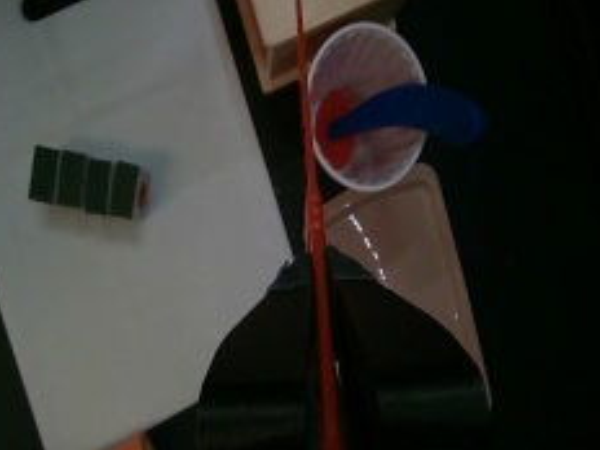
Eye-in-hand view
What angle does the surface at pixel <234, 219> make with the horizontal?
About 0 deg
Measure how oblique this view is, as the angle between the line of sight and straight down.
About 7 deg
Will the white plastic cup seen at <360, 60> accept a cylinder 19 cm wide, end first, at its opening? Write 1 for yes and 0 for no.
0
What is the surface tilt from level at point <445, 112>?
About 62 deg
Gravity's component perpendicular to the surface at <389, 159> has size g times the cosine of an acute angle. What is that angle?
About 77 deg
